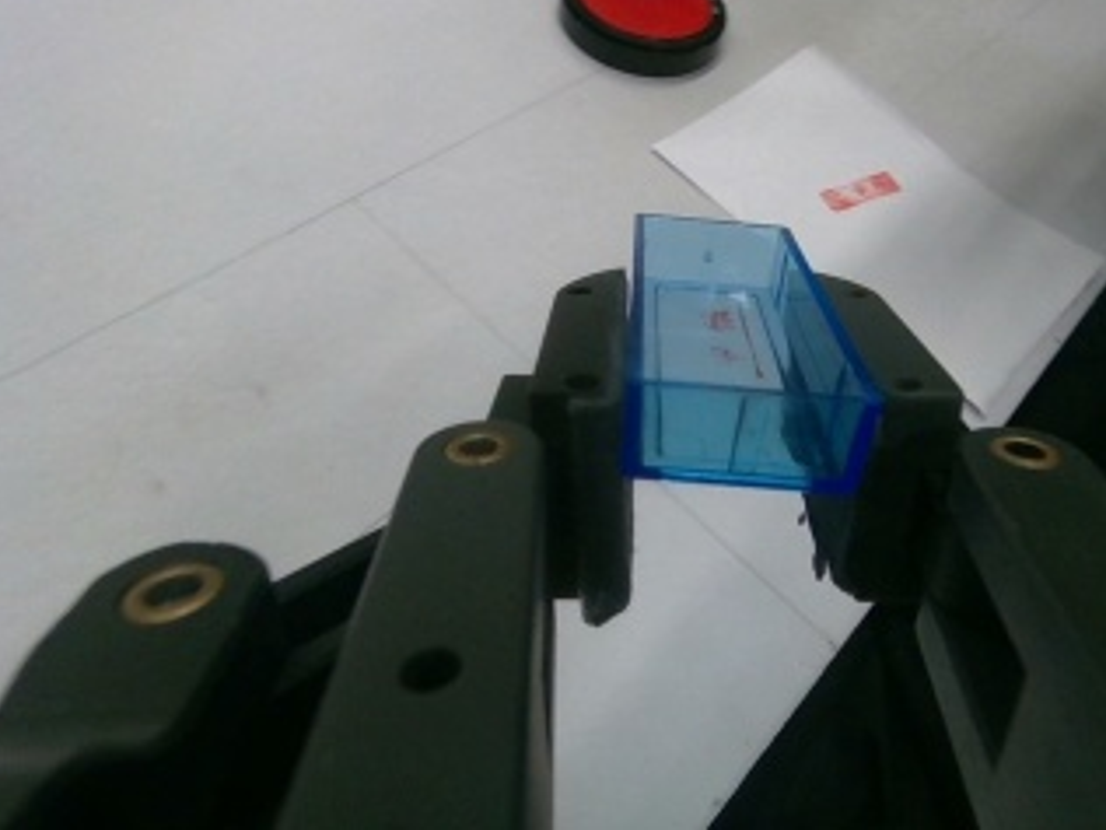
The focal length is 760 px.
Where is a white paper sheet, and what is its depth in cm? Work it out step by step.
Location: (813, 162)
Edge pixels: (747, 91), (1041, 344)
Span in the image = √((1041 − 747)² + (344 − 91)²) = 388 px
Real span ≈ 15.0 cm
Depth = focal length × real span ÷ span in the image = 760 × 15.0 ÷ 388 = 29.4 cm
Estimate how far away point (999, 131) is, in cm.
32.7
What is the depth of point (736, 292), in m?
0.128
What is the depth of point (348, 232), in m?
0.232
